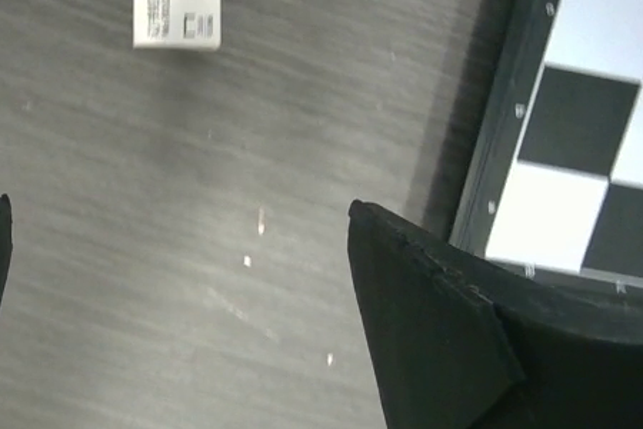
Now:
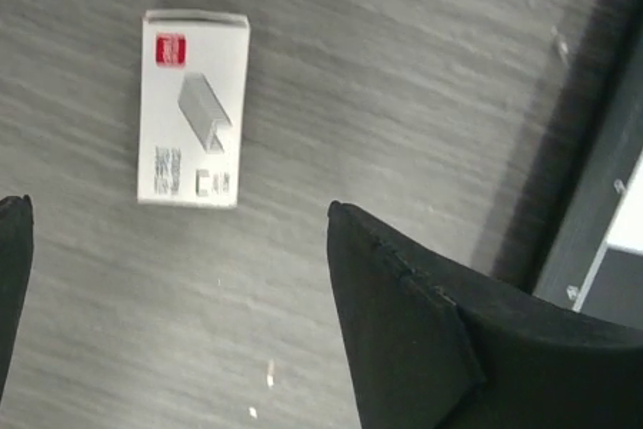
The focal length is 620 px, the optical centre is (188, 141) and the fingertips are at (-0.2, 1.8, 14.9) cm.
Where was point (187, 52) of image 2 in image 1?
out of view
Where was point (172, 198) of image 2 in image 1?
[163, 40]
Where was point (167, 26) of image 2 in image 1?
out of view
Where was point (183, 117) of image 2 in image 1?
out of view
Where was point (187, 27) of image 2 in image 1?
out of view
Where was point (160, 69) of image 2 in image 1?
out of view
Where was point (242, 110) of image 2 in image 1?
out of view
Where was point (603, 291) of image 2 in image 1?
[545, 105]
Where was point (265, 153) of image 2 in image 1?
[243, 10]
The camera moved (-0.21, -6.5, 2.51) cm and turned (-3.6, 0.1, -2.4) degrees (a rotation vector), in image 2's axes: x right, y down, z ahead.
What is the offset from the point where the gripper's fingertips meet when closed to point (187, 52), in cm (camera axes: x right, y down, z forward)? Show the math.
Match in image 1: out of view, so can't triangulate
Depth ≈ 17.5 cm
Right of the camera = (x − centre x) × depth ÷ focal length = (187 − 188) × 17.5 ÷ 620 = 0.0 cm
Down from the camera = (y − centre y) × depth ÷ focal length = (52 − 141) × 17.5 ÷ 620 = -2.5 cm
Offset = (right, down, depth) − fingertips = (0.0, -2.5, 17.5) − (-0.2, 1.8, 14.9) = (0.2, -4.3, 2.6) cm
Between the fingers? no
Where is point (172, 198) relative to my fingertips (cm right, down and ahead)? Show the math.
Match in image 1: (163, 40)
Lens distortion: small
With the camera's turn undone = (163, 40) rotated by (3.6, -0.1, 2.4) degrees = (167, -1)
Parallax in y = -1 − 198 = -199 px
Pixels from centre = -1 − 141 = -142 px
Depth = (focal length × move down − pixels from centre × move ahead) ÷ parallax = (620 × (-6.5) − (-142) × 2.51) ÷ (-199) = (-4030 − (-356.42)) ÷ (-199) = -3673.58 ÷ (-199) = 18.5 cm
Right of the camera = (x − centre x) × depth ÷ focal length = (172 − 188) × 18.5 ÷ 620 = -0.5 cm
Down from the camera = (y − centre y) × depth ÷ focal length = (198 − 141) × 18.5 ÷ 620 = 1.7 cm
Offset = (right, down, depth) − fingertips = (-0.5, 1.7, 18.5) − (-0.2, 1.8, 14.9) = (-0.3, -0.1, 3.6) cm
Between the fingers? no
